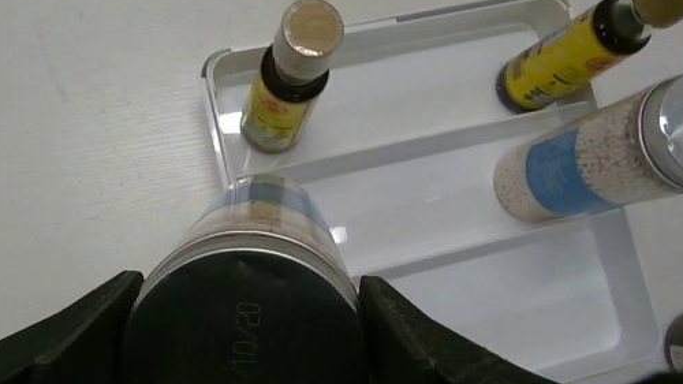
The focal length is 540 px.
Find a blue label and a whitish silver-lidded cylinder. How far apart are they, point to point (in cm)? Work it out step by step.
Blue label: pixel (555, 179), depth ≈ 33.1 cm
Whitish silver-lidded cylinder: pixel (645, 146), depth ≈ 26.2 cm
Difference in the image plane ≈ 1.3 cm
Depth difference = 33.1 − 26.2 = 6.9 cm
Total distance = √(difference in the image plane² + depth difference²) = √(1.3² + 6.9²) = 7.0 cm
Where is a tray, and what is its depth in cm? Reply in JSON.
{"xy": [409, 131], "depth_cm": 39.7}
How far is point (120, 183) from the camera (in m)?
0.381
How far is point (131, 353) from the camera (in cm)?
11.7
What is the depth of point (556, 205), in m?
0.346
